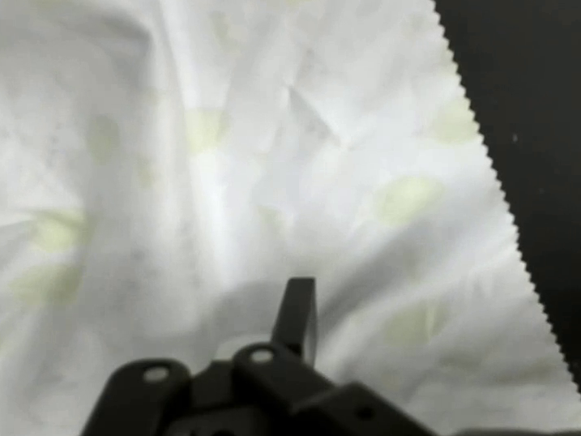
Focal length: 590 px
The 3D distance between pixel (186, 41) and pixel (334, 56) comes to 4 cm.
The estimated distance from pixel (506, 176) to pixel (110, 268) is 11 cm.
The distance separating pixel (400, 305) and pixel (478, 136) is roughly 5 cm.
